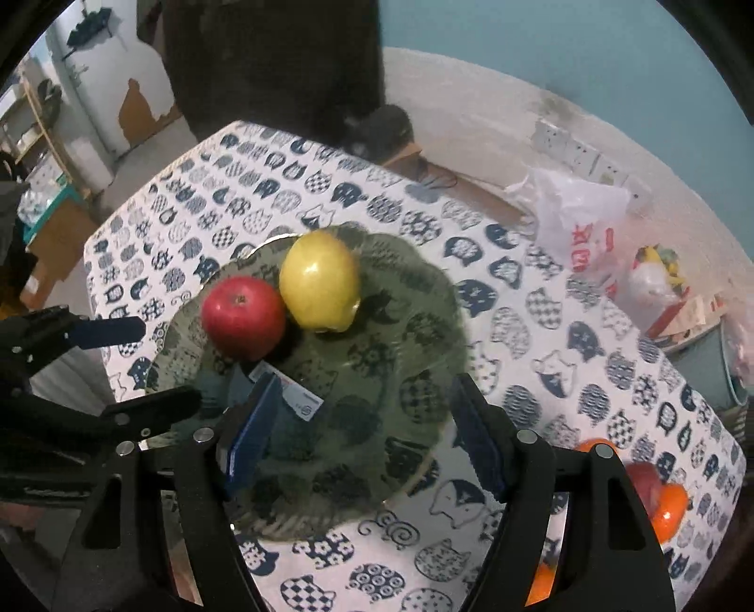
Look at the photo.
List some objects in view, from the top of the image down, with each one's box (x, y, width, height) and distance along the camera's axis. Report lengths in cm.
white power strip: [532, 119, 120, 93], 48.0 cm
cardboard box: [384, 143, 138, 83], 82.7 cm
white plastic bag: [504, 168, 127, 117], 46.9 cm
green glass plate: [147, 226, 320, 314], 20.5 cm
red apple: [201, 276, 85, 85], 20.3 cm

